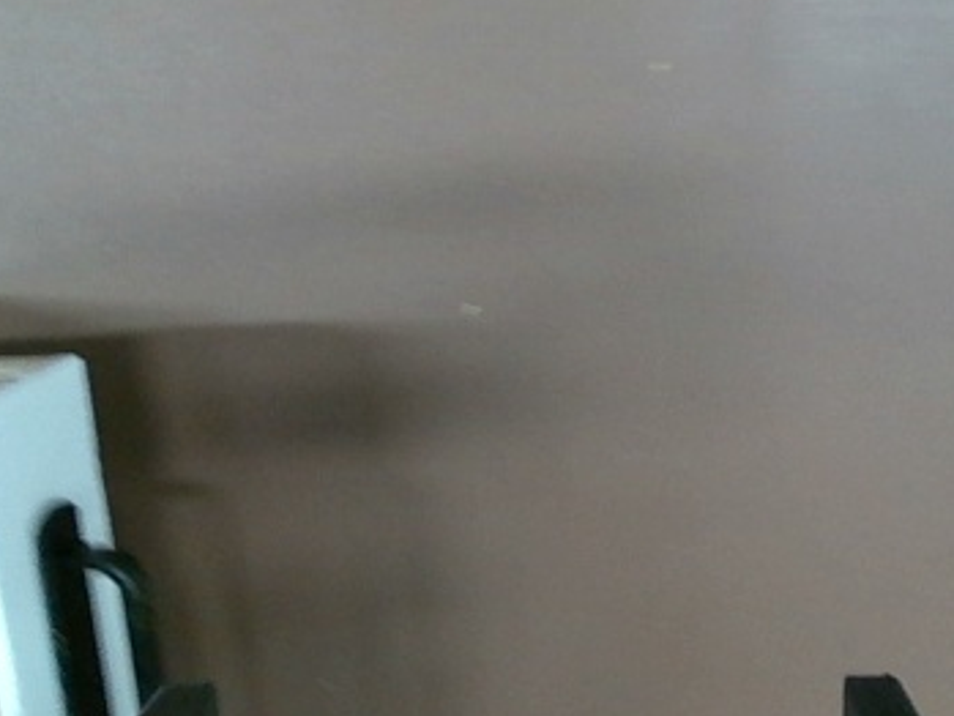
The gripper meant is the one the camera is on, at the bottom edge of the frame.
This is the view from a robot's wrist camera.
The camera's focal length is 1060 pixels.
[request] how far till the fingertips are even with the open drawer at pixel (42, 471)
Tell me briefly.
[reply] Approximately 10.1 inches.
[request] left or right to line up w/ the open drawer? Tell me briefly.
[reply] Left, I think.
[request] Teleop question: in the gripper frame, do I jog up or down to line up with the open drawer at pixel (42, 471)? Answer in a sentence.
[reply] The gripper should go down.
